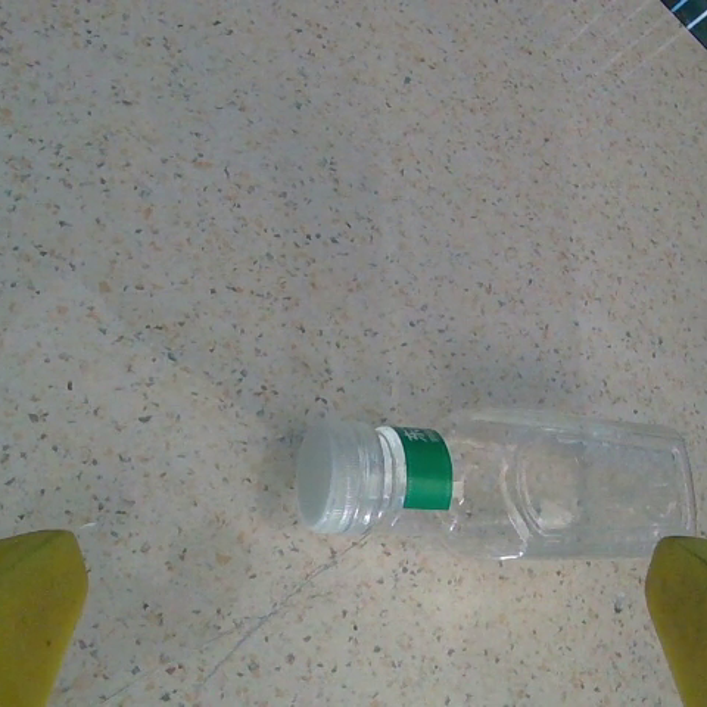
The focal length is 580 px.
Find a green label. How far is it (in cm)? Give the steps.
Location: (423, 445)
Edges: (420, 428), (431, 509)
Span in the image = √((431 - 420)² + (509 - 428)²) = 82 px
True span ≈ 2.9 cm
Depth = focal length · true span / span in the image = 580 · 2.9 / 82 = 20.5 cm
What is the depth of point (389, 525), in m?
0.20
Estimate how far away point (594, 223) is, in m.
0.34
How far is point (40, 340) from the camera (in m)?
0.20
